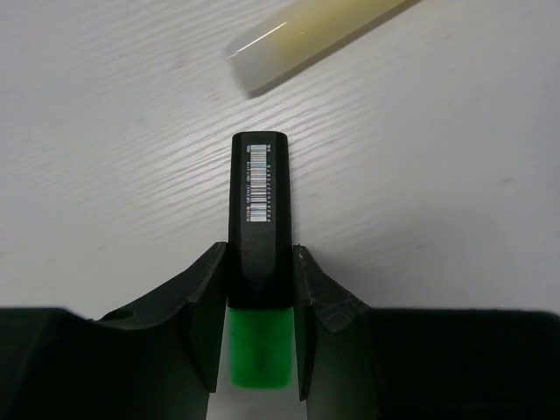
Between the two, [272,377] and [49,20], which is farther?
[49,20]

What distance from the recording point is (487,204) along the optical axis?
0.487 feet

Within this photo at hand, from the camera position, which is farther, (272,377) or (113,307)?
(113,307)

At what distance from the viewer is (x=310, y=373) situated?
91 mm

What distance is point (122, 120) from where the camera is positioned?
0.16 meters

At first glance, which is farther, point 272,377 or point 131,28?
point 131,28

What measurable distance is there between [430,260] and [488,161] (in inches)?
1.96

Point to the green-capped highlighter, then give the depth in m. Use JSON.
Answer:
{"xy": [260, 193], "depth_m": 0.143}

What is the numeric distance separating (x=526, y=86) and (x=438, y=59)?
0.04 m

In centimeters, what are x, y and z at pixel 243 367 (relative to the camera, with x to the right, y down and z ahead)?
(-1.2, 6.1, 13.7)

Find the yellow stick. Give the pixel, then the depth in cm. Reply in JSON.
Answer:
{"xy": [315, 39], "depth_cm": 14.2}

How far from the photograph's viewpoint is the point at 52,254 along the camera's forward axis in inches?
6.40

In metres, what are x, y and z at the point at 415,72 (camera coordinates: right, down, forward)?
(0.062, -0.062, 0.150)

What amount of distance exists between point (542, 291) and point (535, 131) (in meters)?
0.07

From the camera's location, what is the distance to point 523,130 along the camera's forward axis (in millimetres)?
147

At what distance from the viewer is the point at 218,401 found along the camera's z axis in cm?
15.8

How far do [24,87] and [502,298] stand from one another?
9.45 inches

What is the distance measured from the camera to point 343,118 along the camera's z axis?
5.99 inches

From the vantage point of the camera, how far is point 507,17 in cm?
14.7
